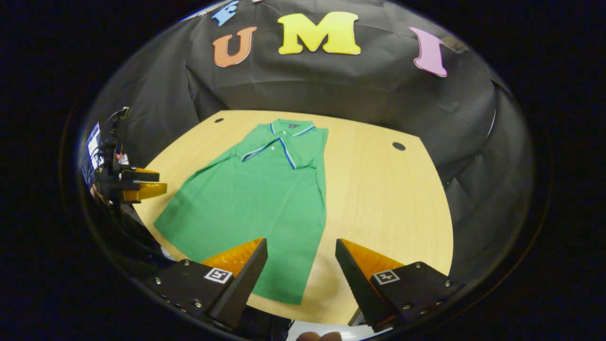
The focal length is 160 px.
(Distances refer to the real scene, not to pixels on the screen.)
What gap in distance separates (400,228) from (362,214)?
0.089 metres

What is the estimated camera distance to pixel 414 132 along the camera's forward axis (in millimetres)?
532

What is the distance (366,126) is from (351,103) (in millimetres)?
130

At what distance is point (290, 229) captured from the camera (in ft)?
0.860

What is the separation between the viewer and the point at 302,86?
0.573m

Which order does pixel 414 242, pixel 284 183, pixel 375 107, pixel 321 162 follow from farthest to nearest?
pixel 375 107 > pixel 321 162 > pixel 284 183 > pixel 414 242

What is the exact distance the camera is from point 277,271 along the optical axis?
7.88 inches

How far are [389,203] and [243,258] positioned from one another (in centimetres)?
30.6

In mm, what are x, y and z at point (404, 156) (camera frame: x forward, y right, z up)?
(427, 337, 72)

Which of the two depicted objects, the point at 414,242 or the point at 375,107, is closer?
the point at 414,242

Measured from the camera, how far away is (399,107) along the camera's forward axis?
48.6 centimetres

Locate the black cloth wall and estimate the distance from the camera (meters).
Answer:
(331,90), 0.546 meters

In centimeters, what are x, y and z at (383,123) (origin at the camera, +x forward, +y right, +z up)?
(57.4, 35.6, 26.0)

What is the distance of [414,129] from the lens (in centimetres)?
51.9

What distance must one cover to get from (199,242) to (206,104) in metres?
1.003

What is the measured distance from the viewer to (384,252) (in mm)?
211

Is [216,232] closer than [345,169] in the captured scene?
Yes

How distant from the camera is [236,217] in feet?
0.921
